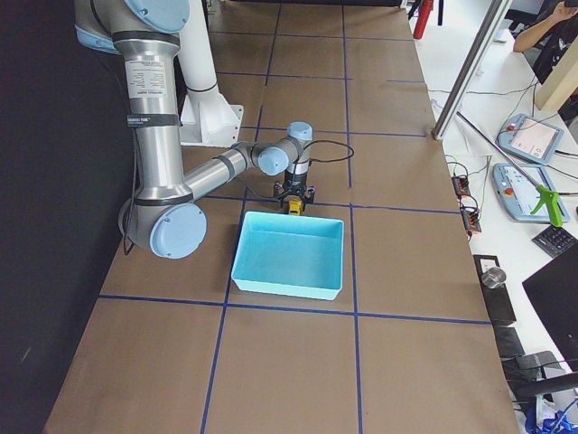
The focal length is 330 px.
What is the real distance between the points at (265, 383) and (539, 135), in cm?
189.6
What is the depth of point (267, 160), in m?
0.917
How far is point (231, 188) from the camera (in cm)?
128.6
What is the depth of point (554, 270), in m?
0.885
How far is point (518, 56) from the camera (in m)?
1.996
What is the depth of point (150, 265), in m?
1.099
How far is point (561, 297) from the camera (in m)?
0.866
